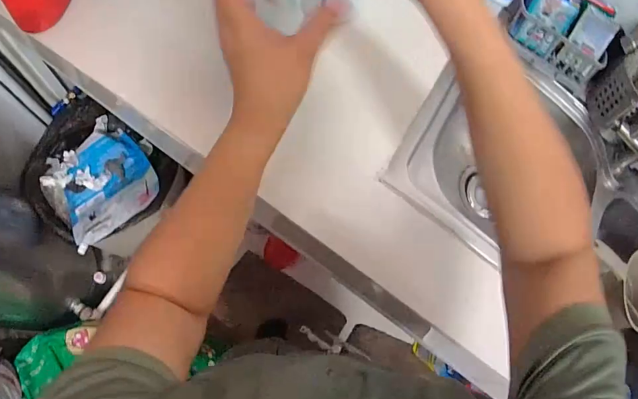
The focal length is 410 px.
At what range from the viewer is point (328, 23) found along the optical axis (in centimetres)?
27.8

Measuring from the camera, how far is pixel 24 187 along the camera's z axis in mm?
802

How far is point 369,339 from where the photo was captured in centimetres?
129.1

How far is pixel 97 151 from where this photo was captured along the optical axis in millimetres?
911

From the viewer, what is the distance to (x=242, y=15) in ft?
0.89

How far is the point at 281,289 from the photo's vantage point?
49.81 inches

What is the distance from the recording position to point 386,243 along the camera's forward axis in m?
0.55

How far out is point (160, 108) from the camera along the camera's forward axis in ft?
2.38

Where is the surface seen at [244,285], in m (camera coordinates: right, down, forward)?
(-0.225, 0.268, 1.228)

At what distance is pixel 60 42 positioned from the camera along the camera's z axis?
608 millimetres
